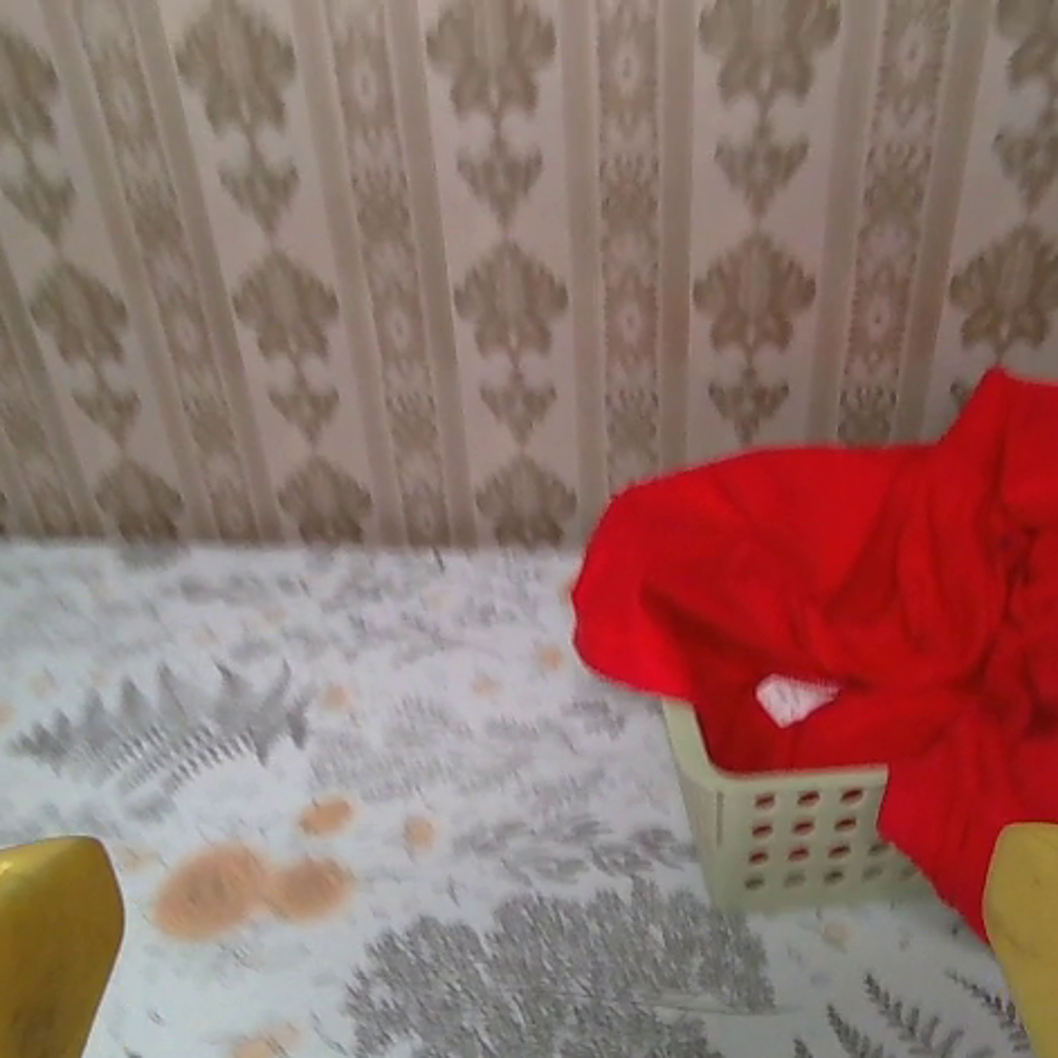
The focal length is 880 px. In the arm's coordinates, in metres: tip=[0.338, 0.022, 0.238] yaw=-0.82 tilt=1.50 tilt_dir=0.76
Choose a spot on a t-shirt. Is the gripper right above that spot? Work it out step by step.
T-shirt: pixel (942, 573)
Going straight down, the gripper lands: below the picture
Error right in the picture ~ 0.190 m
Error up in the picture ~ 0.309 m
Picture right, in the arm's axes = (cos(yaw), sin(yaw)) = (cos(-0.82), sin(-0.82)) = (0.682, -0.731)
Picture up, in the arm's axes = (-sin(yaw), cos(yaw)) = (0.731, 0.682)
Move = error right * picture right + error up * picture up = 0.190 * (0.682, -0.731) + 0.309 * (0.731, 0.682) = (0.355, 0.072) m
Goal = tip + move = (0.338, 0.022) + (0.355, 0.072) = (0.693, 0.094) m
Distance to move = sqrt(0.355**2 + 0.072**2) = 0.362 m
Lined up (within 0.02 m)? 0.362 >= 0.02, so no
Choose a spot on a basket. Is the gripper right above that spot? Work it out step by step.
Basket: pixel (796, 821)
Going straight down, the gripper lands: below the picture
Error right in the picture ~ 0.076 m
Error up in the picture ~ 0.153 m
Picture right, in the arm's axes = (cos(yaw), sin(yaw)) = (cos(-0.82), sin(-0.82)) = (0.682, -0.731)
Picture up, in the arm's axes = (-sin(yaw), cos(yaw)) = (0.731, 0.682)
Move = error right * picture right + error up * picture up = 0.076 * (0.682, -0.731) + 0.153 * (0.731, 0.682) = (0.164, 0.049) m
Goal = tip + move = (0.338, 0.022) + (0.164, 0.049) = (0.502, 0.071) m
Distance to move = sqrt(0.164**2 + 0.049**2) = 0.171 m
Lined up (within 0.02 m)? 0.171 >= 0.02, so no
